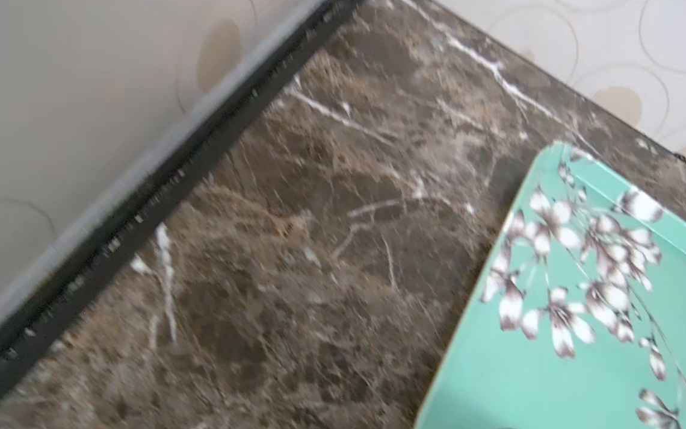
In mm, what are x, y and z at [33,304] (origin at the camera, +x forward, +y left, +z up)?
(261, 191, -54)

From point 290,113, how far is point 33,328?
0.697ft

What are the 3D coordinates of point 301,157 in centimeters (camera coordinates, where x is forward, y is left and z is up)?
(30.1, 2.9, 3.7)

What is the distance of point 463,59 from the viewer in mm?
398

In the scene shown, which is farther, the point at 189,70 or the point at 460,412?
the point at 189,70

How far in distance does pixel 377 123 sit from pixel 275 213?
0.12 meters

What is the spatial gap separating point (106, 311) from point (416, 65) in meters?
0.30

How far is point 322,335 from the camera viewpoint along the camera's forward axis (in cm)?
24.1

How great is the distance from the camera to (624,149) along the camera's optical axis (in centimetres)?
39.0

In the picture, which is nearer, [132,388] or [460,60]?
[132,388]

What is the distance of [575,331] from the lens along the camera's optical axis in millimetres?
272

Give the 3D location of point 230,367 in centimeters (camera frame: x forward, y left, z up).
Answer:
(22.2, 6.2, -8.0)

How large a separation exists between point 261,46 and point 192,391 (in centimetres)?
30.0

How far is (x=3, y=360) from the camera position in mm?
246

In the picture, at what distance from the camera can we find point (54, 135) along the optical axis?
9.37 inches

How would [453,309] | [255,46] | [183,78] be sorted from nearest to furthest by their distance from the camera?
[453,309]
[183,78]
[255,46]

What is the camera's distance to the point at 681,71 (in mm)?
393

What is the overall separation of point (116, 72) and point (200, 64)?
0.08m

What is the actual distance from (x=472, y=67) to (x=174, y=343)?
34.1 cm

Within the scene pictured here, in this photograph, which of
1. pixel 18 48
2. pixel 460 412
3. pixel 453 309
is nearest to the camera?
pixel 18 48

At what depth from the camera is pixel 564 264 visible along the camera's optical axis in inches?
11.75

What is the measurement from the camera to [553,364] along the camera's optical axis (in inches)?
10.09

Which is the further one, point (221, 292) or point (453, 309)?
point (453, 309)
